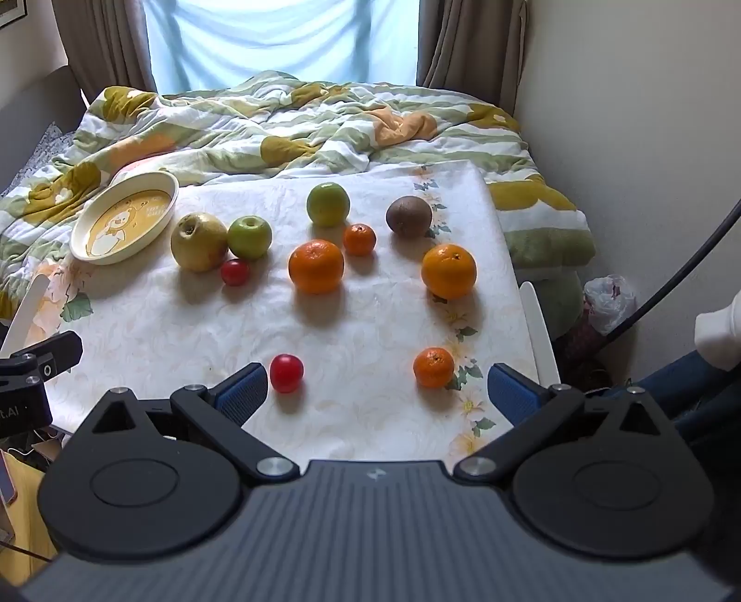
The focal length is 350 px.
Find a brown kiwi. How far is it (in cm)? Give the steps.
Position in the image: (407, 216)
Edges: (389, 206), (429, 226)
Size in the image = √((429 − 389)² + (226 − 206)²) = 45 px
Actual size ≈ 5.1 cm
Distance = focal length × actual size ÷ size in the image = 350 × 5.1 ÷ 45 = 39.7 cm
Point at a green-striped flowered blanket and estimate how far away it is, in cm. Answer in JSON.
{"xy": [276, 124], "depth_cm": 99.2}
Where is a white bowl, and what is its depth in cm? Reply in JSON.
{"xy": [106, 235], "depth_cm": 39.4}
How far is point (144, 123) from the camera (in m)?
0.828
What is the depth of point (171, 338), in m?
0.307
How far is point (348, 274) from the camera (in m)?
0.367
